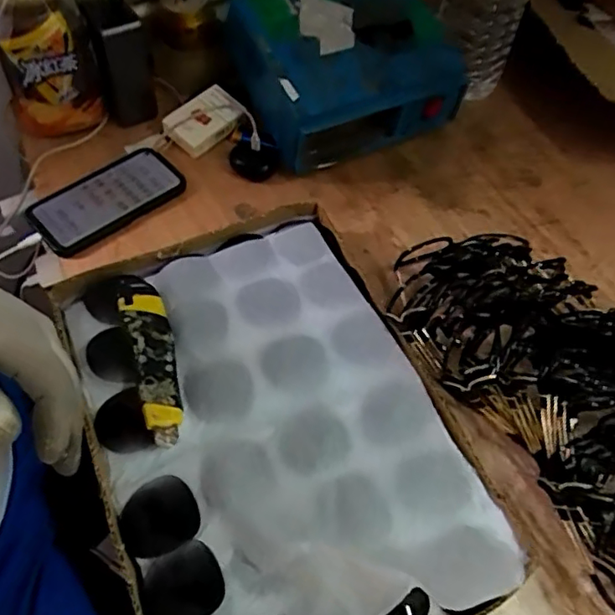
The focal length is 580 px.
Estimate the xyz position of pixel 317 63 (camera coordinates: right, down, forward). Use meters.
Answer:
(0.011, -0.272, 0.650)

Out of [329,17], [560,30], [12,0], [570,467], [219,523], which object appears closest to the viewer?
[219,523]

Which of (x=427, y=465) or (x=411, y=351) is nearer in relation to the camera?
(x=427, y=465)

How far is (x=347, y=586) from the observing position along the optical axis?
383 millimetres

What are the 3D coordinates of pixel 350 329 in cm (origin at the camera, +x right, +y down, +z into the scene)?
(4.0, 2.0, 53.5)

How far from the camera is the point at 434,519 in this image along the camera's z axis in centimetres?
44.6

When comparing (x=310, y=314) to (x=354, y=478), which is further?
(x=310, y=314)

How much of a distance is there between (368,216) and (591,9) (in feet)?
1.397

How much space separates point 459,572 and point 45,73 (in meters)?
0.631

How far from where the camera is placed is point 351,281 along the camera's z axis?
570 mm

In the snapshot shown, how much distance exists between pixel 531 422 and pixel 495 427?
3.7cm

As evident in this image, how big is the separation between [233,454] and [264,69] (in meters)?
0.432

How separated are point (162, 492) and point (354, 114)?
0.433 meters

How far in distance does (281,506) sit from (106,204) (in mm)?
395

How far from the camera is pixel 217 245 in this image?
0.594 meters

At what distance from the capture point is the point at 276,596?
0.411m

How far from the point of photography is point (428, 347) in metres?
0.548

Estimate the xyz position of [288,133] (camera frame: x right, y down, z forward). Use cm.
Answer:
(-2.1, -19.8, 66.4)

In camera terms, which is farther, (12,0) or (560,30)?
(560,30)

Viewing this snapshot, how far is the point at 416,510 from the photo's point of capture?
44.9cm

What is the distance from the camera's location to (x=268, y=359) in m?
0.518

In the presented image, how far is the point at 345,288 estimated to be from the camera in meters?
0.565

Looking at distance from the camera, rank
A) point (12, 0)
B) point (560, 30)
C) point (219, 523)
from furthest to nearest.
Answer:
1. point (560, 30)
2. point (12, 0)
3. point (219, 523)
